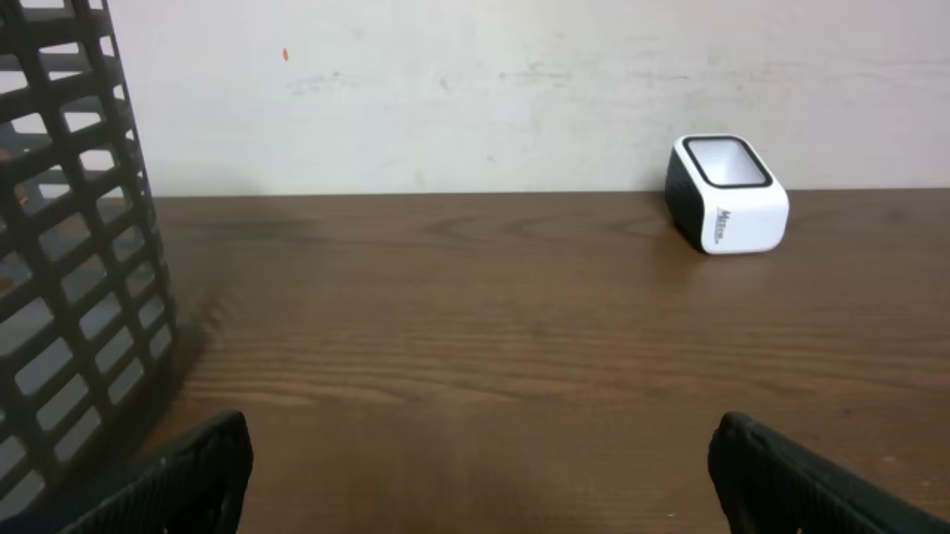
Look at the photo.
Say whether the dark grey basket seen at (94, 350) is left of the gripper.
Yes

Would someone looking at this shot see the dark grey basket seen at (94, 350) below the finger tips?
No

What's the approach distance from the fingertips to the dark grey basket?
Approx. 14.3 cm

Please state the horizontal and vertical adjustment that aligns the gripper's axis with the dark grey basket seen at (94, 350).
Left by 21.0 cm / down by 8.4 cm

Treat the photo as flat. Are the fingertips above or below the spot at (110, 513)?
Above

